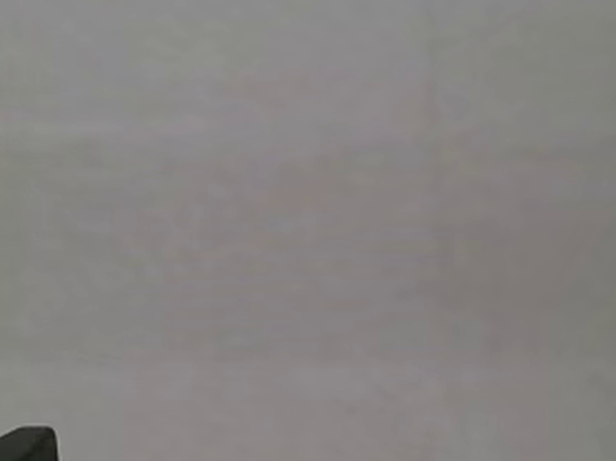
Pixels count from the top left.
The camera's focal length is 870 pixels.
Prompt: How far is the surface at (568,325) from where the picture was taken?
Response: Seen from the camera, the surface at (568,325) lies at a depth of 0.301 m.

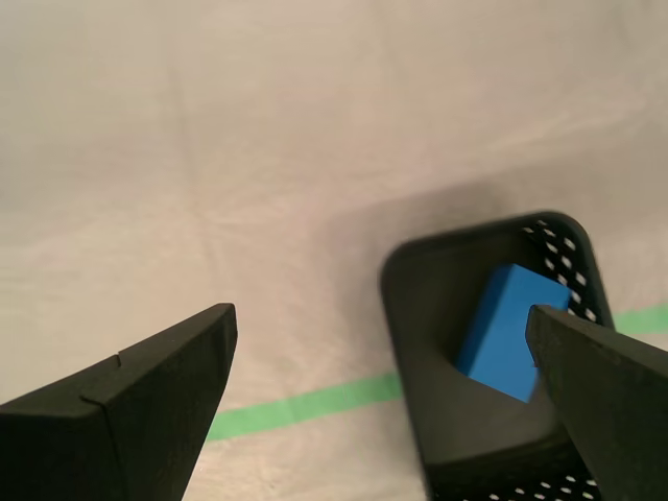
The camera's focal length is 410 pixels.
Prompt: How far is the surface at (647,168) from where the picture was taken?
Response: Seen from the camera, the surface at (647,168) lies at a depth of 0.314 m.

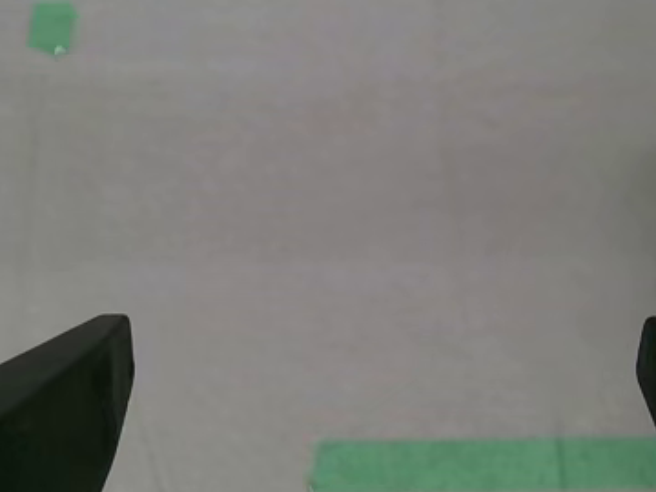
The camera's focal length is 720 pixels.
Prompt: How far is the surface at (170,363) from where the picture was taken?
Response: Seen from the camera, the surface at (170,363) lies at a depth of 0.271 m.

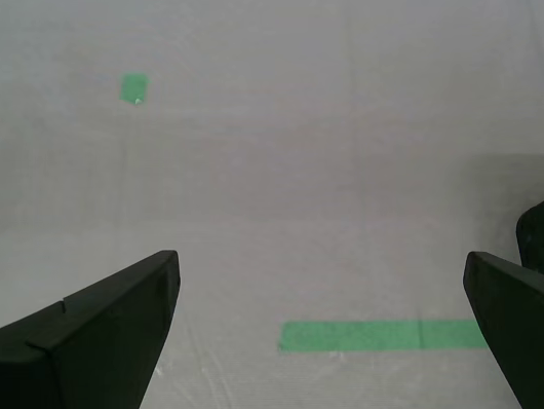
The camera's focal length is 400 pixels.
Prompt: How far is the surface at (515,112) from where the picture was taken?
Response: Seen from the camera, the surface at (515,112) lies at a depth of 0.327 m.

